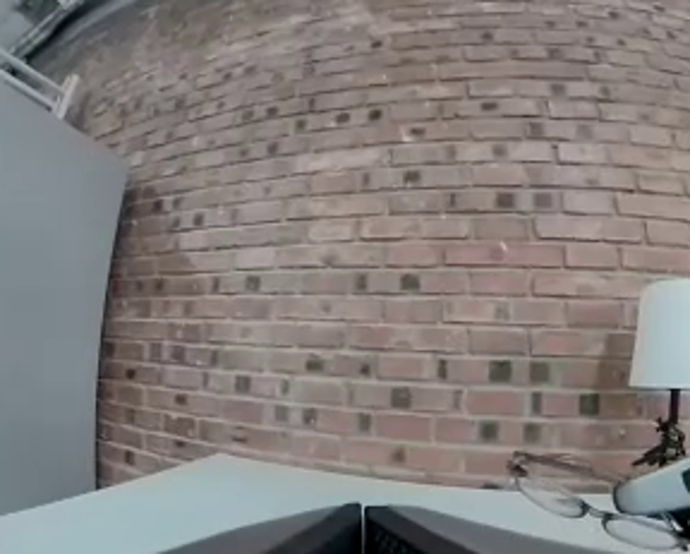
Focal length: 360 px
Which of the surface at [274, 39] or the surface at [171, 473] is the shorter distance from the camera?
the surface at [171, 473]
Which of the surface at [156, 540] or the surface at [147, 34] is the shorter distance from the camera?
the surface at [156, 540]
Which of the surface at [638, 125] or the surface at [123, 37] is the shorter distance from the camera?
the surface at [638, 125]
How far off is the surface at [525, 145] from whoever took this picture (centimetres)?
73.1 centimetres
